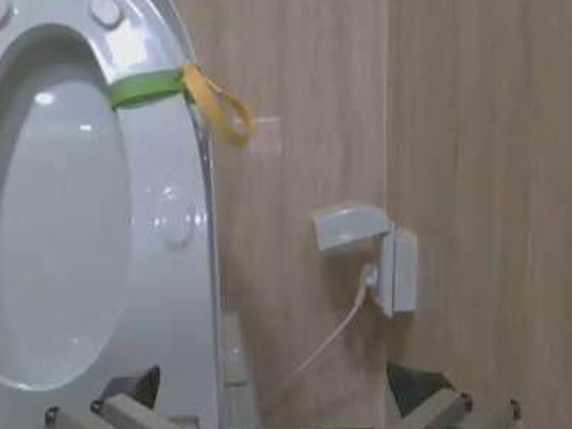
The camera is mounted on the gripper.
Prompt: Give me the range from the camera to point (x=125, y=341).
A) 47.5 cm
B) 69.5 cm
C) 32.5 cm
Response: A)

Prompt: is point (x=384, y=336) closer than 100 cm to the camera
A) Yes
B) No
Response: A)

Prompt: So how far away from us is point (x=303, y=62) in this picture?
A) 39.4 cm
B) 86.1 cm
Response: B)

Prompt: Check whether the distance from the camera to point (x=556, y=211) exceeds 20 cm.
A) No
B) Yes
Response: B)

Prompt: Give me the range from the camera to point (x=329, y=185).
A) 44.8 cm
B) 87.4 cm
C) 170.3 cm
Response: B)

